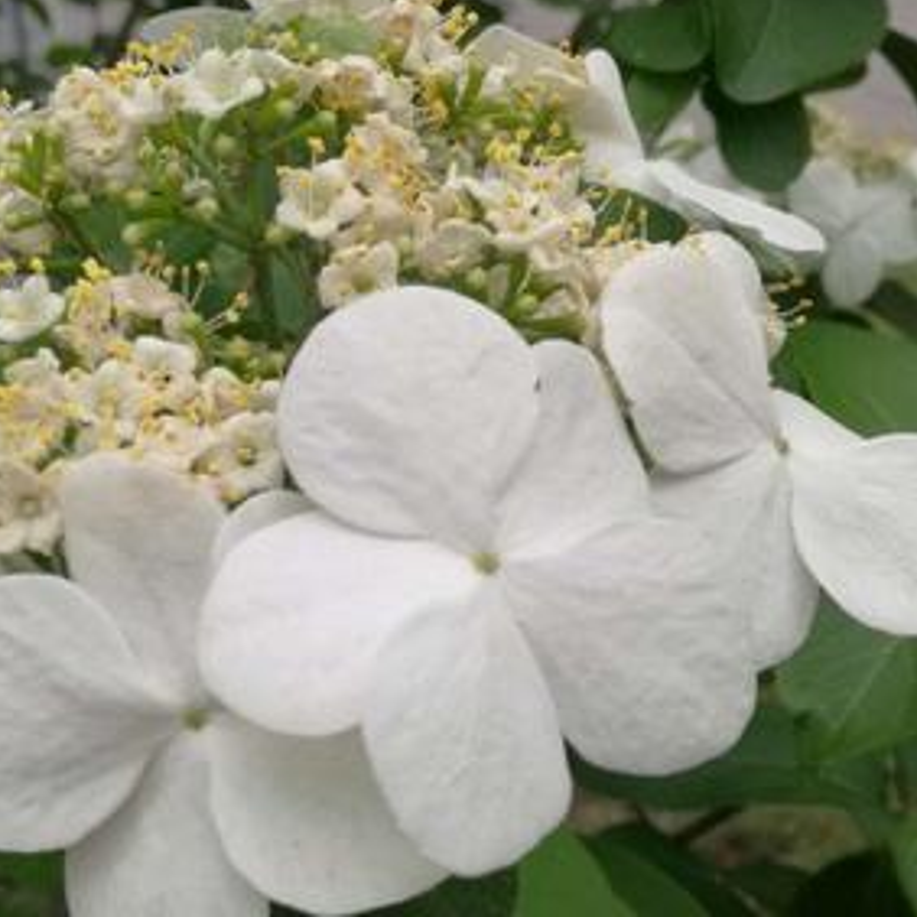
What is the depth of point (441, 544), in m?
0.114
